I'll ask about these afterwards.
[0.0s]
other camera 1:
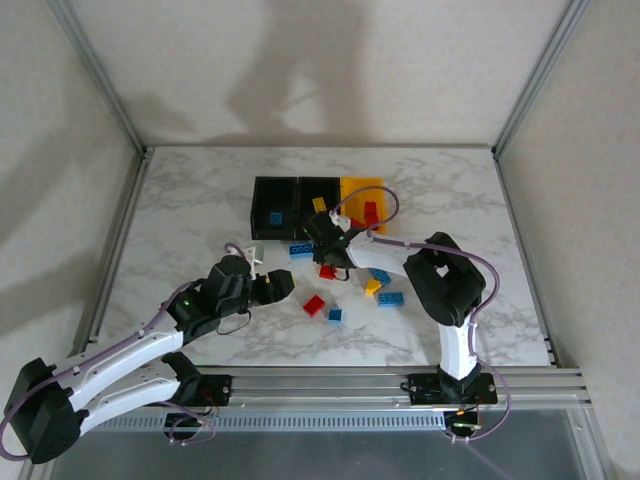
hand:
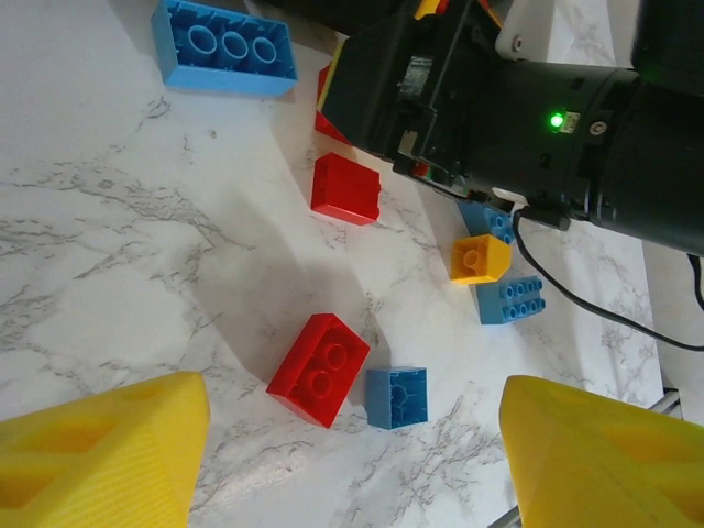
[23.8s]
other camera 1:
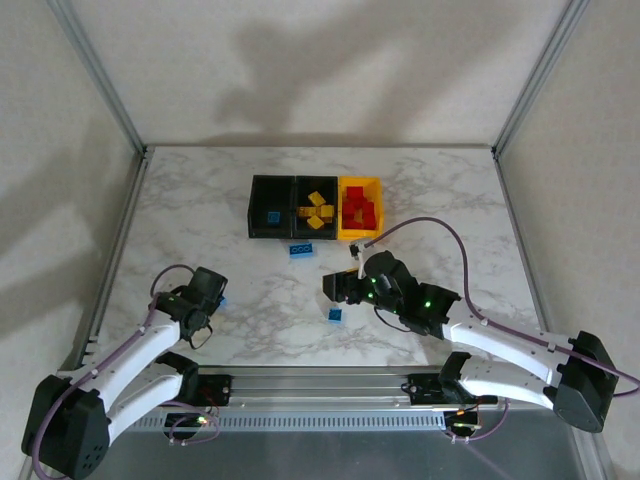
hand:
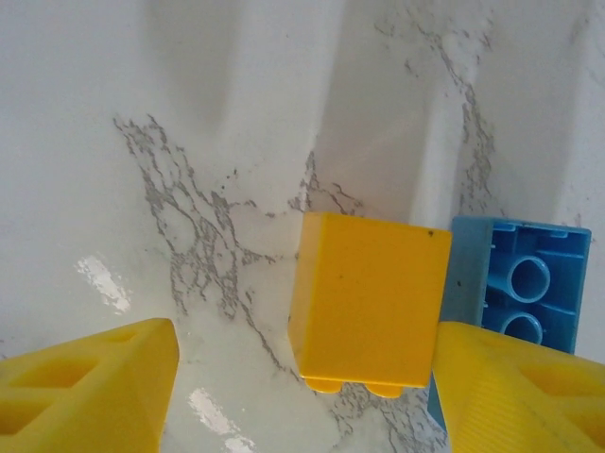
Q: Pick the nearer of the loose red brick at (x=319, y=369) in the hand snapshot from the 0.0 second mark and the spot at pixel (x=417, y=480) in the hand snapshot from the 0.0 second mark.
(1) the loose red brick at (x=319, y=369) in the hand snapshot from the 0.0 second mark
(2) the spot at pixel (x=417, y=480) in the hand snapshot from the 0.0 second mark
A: (1) the loose red brick at (x=319, y=369) in the hand snapshot from the 0.0 second mark
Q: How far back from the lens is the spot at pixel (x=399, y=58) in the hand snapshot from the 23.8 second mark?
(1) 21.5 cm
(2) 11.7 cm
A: (2) 11.7 cm
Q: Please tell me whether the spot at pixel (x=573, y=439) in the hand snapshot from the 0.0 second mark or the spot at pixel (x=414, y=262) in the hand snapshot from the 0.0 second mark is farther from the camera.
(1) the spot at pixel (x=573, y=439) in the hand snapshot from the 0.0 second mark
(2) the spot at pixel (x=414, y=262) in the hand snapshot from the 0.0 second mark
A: (2) the spot at pixel (x=414, y=262) in the hand snapshot from the 0.0 second mark
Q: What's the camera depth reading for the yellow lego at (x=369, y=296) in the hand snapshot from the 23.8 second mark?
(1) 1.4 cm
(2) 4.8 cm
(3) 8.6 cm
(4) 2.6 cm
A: (3) 8.6 cm
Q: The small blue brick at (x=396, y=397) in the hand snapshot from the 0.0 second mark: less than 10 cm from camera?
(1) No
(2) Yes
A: (1) No
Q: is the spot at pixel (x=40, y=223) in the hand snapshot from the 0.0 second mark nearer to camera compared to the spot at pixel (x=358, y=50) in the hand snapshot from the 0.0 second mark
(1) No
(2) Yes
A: (2) Yes
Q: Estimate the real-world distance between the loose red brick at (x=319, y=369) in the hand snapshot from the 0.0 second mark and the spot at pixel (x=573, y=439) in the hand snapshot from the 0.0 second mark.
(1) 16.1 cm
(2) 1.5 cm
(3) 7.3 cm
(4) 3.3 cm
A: (1) 16.1 cm
